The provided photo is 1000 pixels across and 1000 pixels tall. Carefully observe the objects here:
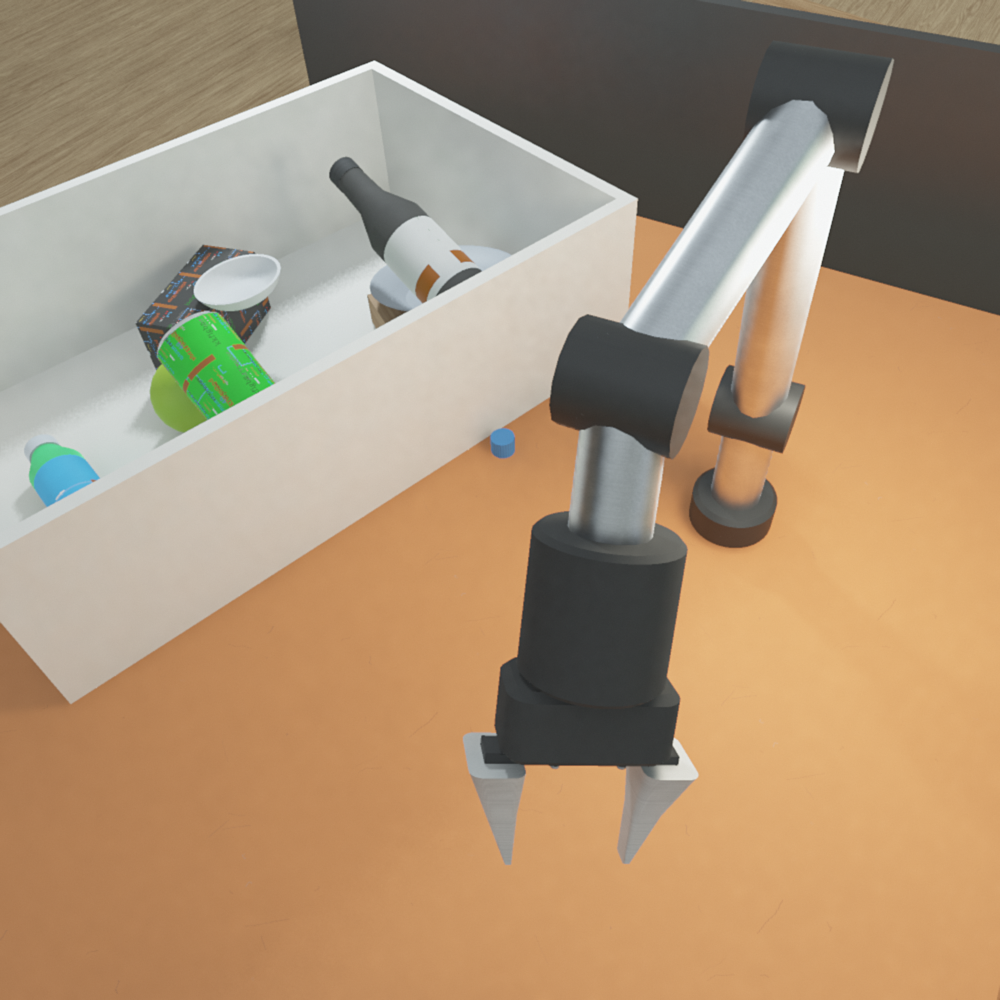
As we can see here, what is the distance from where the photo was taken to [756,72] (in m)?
1.016

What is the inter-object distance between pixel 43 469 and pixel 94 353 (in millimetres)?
219

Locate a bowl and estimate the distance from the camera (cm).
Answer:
[238,282], 88.8 cm

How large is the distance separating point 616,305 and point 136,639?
1.709 ft

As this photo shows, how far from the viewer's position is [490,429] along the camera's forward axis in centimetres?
83.7

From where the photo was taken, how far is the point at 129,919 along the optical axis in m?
0.573

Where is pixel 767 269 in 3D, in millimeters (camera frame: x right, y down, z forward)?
(157, -135, 523)

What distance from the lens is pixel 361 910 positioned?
1.871ft

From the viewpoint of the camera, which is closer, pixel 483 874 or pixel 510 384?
pixel 483 874

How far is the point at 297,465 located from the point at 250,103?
8.019ft

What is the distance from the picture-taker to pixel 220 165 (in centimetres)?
92.7

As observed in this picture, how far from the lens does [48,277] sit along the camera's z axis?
87.4 cm

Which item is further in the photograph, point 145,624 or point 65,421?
point 65,421

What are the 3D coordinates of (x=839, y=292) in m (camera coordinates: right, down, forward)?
(0.367, -0.224, 0.963)

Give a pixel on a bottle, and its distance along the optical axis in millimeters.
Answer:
[404,235], 805 millimeters

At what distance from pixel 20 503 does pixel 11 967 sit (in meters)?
0.403

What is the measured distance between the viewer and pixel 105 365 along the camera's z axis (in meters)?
0.928

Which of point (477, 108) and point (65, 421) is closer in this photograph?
point (65, 421)

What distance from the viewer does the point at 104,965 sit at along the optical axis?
0.556m
